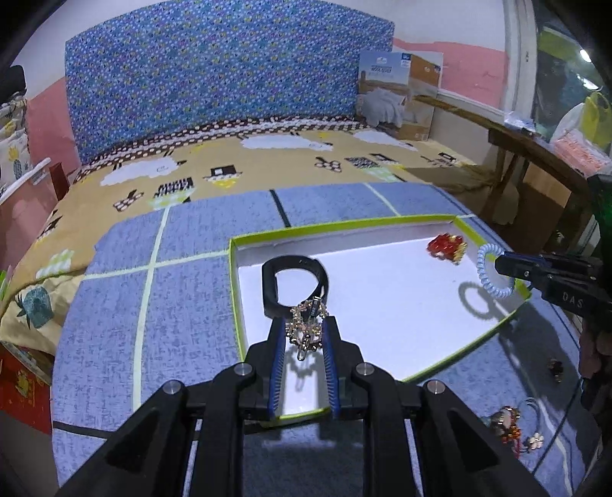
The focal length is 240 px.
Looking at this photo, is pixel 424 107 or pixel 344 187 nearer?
pixel 344 187

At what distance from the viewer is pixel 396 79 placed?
87.1 centimetres

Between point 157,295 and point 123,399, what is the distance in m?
0.102

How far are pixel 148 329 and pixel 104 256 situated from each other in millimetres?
143

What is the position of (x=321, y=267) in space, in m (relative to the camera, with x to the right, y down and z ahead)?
(0.016, 0.004, 0.199)

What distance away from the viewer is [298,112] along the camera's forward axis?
1171 millimetres

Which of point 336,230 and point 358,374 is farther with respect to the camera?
point 336,230

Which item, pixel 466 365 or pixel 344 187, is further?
pixel 344 187

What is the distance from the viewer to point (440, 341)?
0.163 m

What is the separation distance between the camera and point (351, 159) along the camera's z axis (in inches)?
27.26

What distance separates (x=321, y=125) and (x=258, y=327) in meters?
1.225

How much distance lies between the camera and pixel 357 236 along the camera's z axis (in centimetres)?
23.8

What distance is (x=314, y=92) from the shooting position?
110.6cm

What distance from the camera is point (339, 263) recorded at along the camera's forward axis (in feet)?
0.740

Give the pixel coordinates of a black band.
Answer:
(293, 285)

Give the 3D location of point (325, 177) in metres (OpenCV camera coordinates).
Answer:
(0.057, -0.213, 0.560)

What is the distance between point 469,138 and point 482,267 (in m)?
1.287

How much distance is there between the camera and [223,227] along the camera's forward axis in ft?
0.865
